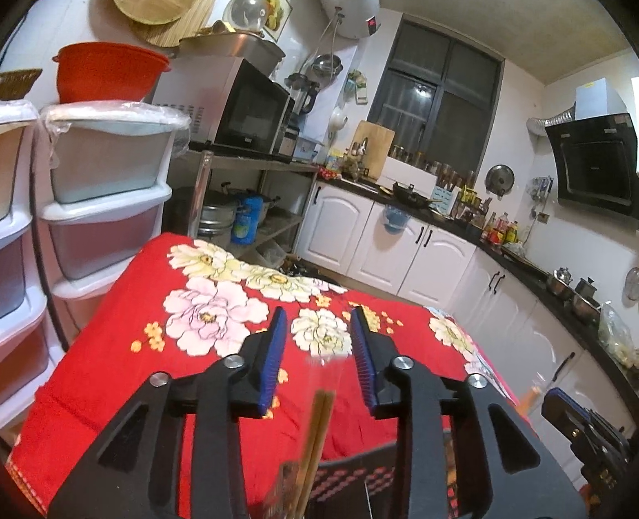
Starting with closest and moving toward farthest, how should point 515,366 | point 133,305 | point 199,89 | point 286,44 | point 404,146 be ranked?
point 133,305 < point 199,89 < point 515,366 < point 286,44 < point 404,146

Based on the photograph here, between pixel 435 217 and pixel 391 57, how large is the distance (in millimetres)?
1627

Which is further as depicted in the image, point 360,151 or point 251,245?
point 360,151

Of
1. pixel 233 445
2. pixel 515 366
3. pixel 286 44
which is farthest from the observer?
pixel 286 44

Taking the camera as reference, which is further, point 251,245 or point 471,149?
point 471,149

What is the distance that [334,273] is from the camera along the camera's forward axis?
1.857m

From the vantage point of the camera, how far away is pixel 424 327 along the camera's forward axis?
51.3cm

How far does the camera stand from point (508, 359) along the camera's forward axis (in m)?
0.836

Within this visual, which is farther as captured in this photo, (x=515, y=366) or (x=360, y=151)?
(x=360, y=151)

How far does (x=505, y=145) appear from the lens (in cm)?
167.4

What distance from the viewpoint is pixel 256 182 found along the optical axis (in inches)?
65.53

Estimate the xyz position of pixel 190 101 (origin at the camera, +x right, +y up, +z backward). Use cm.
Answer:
(-35.6, 43.4, -52.8)

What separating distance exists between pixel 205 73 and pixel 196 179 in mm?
314

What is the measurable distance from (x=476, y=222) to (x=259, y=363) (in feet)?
7.408

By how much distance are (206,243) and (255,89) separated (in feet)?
1.581

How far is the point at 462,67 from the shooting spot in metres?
1.629

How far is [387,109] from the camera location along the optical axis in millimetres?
2008

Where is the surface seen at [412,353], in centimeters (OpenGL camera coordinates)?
(17.4, -17.5, -42.4)

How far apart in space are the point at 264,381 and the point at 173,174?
29.95 inches

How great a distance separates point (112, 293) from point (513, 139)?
2.787m

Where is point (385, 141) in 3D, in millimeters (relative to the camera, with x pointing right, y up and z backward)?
(564, 1000, -1931)

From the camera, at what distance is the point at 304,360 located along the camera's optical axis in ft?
1.123

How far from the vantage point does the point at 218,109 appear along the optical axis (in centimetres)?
52.4
